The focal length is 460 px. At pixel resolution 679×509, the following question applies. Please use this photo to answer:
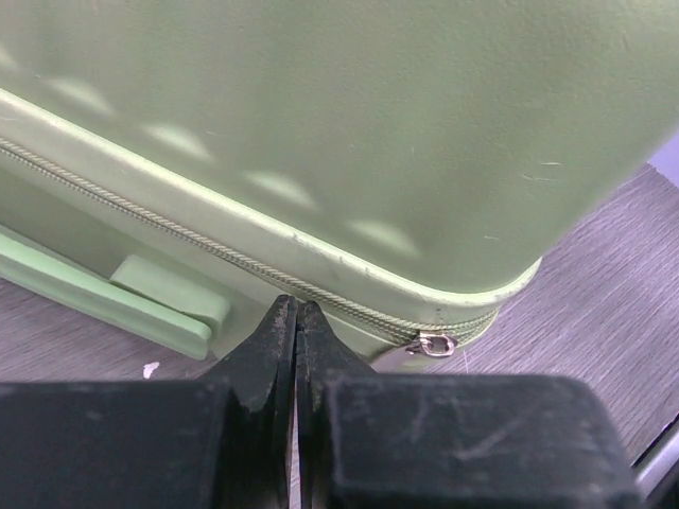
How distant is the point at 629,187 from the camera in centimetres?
45.8

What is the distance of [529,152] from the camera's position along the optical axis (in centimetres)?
9.5

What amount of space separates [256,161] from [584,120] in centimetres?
7.3

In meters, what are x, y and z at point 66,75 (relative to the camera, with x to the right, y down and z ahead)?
(-0.072, -0.047, 0.115)

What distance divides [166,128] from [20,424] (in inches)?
4.01

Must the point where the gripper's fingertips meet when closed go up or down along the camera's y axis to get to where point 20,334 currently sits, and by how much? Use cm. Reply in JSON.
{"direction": "down", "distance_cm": 2.4}

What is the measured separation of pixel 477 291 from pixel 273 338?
60mm

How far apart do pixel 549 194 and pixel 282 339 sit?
0.07m

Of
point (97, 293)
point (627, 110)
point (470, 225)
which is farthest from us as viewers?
point (97, 293)

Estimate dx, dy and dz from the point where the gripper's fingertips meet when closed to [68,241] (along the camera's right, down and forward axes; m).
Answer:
(-0.093, -0.024, 0.025)

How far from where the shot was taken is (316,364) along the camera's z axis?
91 millimetres

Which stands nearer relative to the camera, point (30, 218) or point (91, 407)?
point (91, 407)

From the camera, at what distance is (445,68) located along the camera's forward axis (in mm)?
89

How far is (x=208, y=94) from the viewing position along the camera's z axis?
10.7 centimetres

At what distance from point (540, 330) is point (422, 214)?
0.837ft

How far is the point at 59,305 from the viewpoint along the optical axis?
0.24 m

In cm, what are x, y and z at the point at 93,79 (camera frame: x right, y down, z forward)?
(-6.4, -4.6, 11.4)

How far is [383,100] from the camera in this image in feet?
0.32

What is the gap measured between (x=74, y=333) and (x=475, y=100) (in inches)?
9.26

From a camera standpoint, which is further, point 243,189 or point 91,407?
point 243,189

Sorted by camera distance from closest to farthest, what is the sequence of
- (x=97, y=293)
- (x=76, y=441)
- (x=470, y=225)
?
(x=76, y=441), (x=470, y=225), (x=97, y=293)

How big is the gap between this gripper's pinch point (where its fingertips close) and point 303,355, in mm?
53

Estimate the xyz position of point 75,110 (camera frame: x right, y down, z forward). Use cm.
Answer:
(-7.4, -4.0, 12.2)

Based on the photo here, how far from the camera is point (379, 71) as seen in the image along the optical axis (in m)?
0.09

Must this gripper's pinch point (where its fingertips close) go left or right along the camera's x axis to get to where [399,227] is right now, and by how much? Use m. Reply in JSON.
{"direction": "right", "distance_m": 0.030}

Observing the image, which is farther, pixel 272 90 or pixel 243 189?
pixel 243 189

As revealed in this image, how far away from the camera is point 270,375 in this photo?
0.09m
